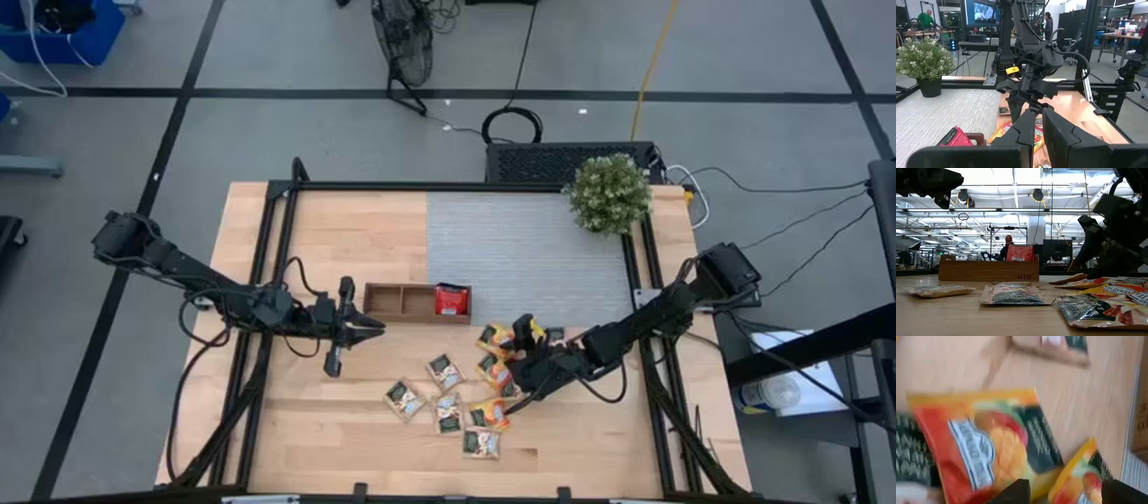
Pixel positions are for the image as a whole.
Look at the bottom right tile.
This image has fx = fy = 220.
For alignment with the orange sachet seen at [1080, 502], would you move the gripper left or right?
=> right
